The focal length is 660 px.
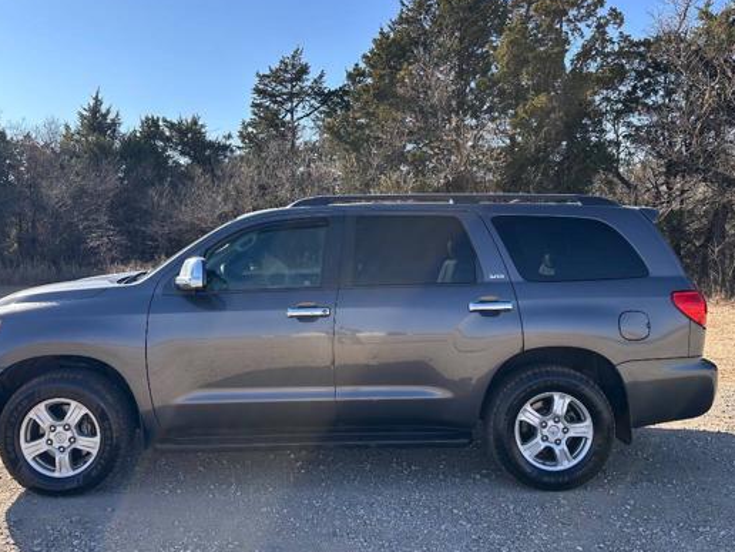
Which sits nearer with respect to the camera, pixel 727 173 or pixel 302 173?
pixel 727 173

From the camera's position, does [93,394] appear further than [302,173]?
No

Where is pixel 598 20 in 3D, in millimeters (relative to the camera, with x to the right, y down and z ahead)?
(8075, -8899, 23054)

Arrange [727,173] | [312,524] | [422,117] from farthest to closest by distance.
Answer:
[422,117] → [727,173] → [312,524]

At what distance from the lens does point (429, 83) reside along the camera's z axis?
26808 mm

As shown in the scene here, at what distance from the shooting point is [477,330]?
4449 mm

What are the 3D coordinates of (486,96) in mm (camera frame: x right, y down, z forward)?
(4870, -7354, 27083)

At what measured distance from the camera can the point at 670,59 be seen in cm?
1935

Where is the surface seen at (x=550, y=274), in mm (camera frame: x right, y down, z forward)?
(1268, -11, 4630)

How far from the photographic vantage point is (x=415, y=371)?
447 centimetres

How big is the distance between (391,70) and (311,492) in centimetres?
3011

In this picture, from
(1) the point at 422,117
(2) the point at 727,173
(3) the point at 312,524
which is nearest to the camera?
(3) the point at 312,524

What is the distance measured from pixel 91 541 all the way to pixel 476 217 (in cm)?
316

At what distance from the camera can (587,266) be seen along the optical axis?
4.66 metres

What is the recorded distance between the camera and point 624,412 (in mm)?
4638

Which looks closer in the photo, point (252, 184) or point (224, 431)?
point (224, 431)

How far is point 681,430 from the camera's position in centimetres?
586

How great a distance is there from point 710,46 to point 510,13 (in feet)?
37.2

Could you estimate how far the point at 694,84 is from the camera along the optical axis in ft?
61.7

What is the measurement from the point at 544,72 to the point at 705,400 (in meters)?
21.3

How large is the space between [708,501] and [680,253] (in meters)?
17.4

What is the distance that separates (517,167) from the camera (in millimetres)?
23842

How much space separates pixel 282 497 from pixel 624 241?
293cm
